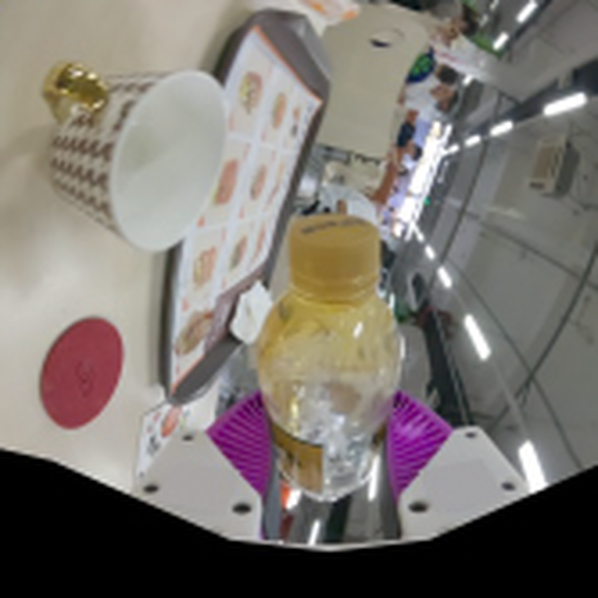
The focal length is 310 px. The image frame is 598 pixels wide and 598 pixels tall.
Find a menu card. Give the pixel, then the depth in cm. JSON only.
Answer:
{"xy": [263, 91], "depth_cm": 24.9}

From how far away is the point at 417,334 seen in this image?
7360 millimetres

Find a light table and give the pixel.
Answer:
[37,227]

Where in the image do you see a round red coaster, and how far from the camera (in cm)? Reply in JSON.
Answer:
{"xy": [80, 374], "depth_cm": 17.1}

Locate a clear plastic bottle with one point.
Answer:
(327, 327)

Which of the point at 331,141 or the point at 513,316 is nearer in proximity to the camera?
the point at 331,141

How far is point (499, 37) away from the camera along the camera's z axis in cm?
381.4

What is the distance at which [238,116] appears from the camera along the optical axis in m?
0.233

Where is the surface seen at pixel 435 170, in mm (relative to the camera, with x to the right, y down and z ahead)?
(3415, -3234, 6907)

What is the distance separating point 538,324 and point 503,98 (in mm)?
5358

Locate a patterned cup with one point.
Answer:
[80, 112]

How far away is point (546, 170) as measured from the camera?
3086 millimetres

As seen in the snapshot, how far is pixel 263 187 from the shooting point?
36.0 centimetres

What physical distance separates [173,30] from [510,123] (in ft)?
22.448

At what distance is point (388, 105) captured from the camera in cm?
53.3

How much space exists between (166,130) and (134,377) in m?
0.222

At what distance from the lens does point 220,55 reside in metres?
0.171

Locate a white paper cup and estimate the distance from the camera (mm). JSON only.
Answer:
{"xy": [166, 148], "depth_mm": 119}

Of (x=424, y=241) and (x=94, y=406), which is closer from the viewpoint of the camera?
(x=94, y=406)

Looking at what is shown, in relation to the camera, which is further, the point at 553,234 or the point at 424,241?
the point at 424,241

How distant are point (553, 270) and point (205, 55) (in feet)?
15.413

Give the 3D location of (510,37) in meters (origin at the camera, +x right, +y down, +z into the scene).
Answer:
(4.581, -5.746, 3.726)

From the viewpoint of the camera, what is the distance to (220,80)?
0.178 meters
